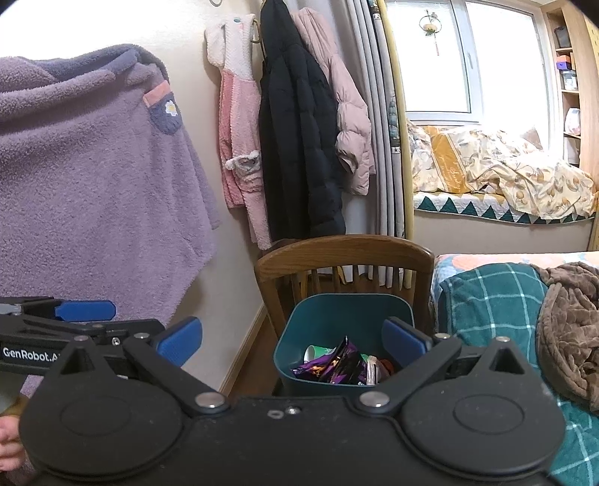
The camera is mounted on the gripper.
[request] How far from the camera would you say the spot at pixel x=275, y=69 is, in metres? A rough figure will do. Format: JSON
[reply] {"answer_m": 0.88}
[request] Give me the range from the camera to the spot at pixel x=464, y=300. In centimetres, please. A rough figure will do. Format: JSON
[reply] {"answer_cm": 63}
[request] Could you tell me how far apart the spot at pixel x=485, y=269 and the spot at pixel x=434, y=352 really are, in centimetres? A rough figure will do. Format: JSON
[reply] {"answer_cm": 79}
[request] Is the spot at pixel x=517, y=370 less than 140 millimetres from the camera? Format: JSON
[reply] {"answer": true}
